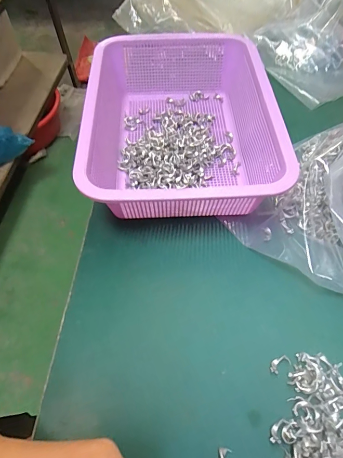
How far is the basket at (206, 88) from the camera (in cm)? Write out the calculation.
Endpoints: (73, 162), (298, 163)
Actual size ≈ 28.2 cm
Apparent size = √((298 - 73)² + (163 - 162)²) = 225 px
Focal length ≈ 330 px
Distance from the camera = focal length · actual size / apparent size = 330 · 28.2 / 225 = 41.4 cm
